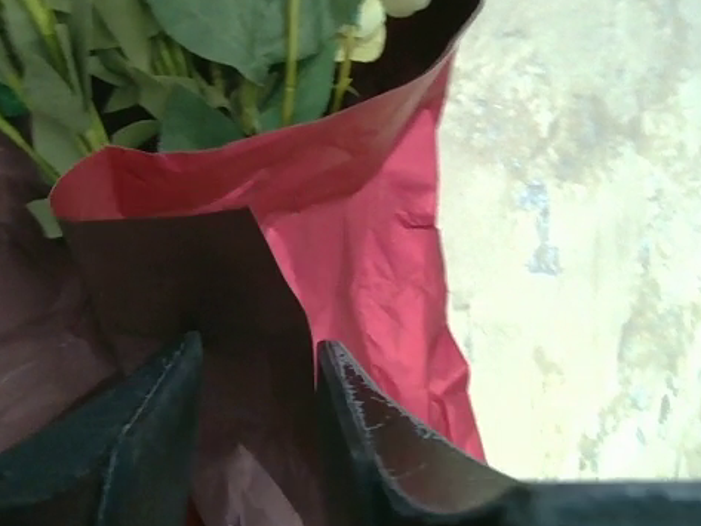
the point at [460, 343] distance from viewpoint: 342 millimeters.
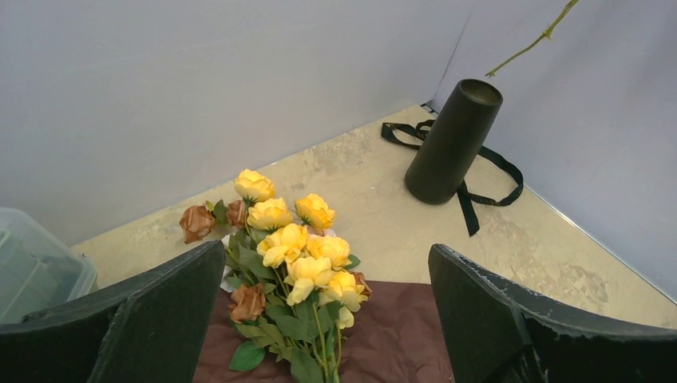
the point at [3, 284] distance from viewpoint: 253 millimeters.
